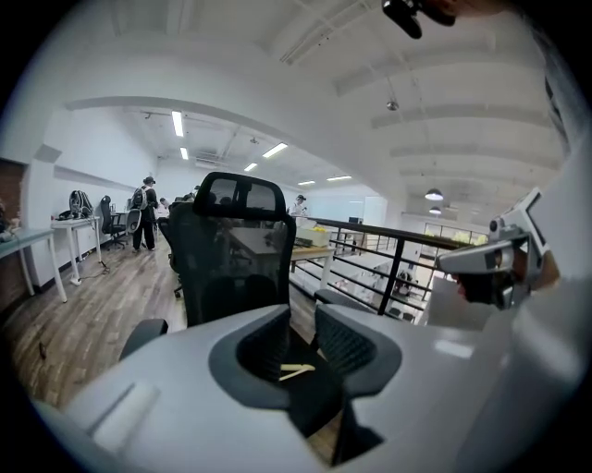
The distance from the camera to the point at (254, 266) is 0.56 m.
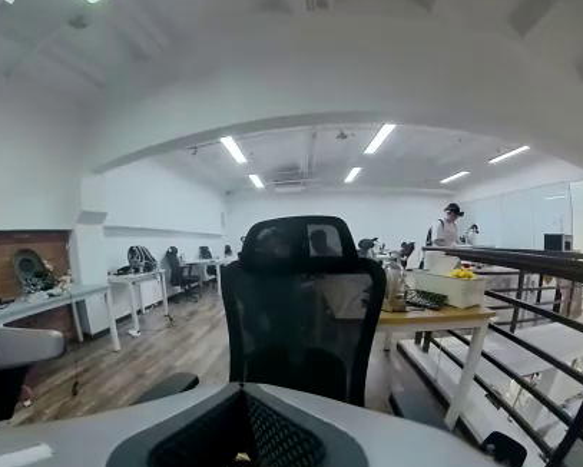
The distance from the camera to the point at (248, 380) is 0.60 m.
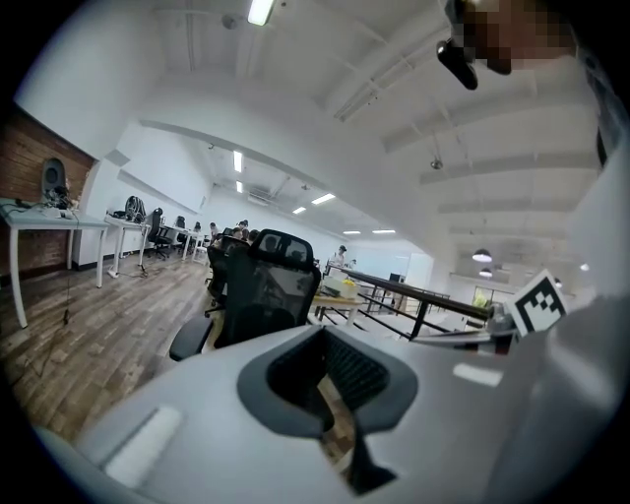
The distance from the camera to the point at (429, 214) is 3.87 m.
